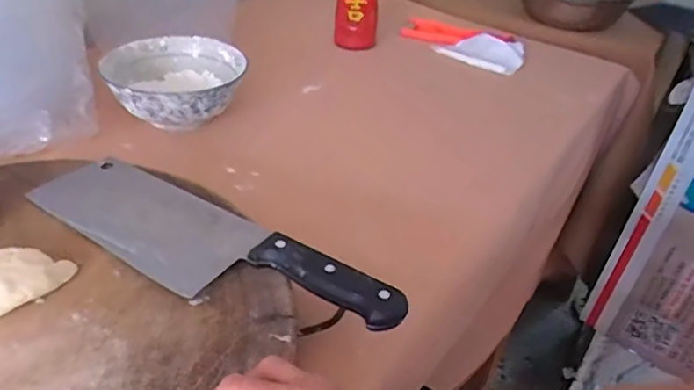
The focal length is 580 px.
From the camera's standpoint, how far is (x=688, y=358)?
90.1 centimetres

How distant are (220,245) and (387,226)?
0.587m

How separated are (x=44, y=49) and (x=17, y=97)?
0.181 feet

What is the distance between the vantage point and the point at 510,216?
0.858 meters

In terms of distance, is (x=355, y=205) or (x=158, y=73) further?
(x=355, y=205)

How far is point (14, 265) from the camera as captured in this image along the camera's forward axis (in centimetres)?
36.1

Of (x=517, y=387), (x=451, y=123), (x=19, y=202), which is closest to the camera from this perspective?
(x=19, y=202)

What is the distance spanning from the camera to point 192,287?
37.5 centimetres

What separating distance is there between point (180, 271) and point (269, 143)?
0.589 m

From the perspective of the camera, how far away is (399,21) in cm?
91.3

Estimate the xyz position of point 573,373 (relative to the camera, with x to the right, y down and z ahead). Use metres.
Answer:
(0.408, 0.322, 1.051)

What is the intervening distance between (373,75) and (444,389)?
58.4cm

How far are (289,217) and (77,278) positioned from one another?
0.641 meters

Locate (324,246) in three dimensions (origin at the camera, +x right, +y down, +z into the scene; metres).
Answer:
(-0.040, 0.091, 1.029)

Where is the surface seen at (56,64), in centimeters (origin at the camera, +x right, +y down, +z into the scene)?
(-28.2, -12.7, 56.6)

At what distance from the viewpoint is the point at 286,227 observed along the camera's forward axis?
1.021 metres

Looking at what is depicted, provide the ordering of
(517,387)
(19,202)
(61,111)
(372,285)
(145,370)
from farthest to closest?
1. (517,387)
2. (61,111)
3. (19,202)
4. (372,285)
5. (145,370)

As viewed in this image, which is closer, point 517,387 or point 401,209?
point 401,209

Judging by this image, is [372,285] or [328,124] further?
[328,124]

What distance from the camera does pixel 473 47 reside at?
2.677 feet

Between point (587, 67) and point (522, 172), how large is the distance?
235 mm

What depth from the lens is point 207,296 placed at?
1.237 feet

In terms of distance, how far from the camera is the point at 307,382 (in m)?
0.284
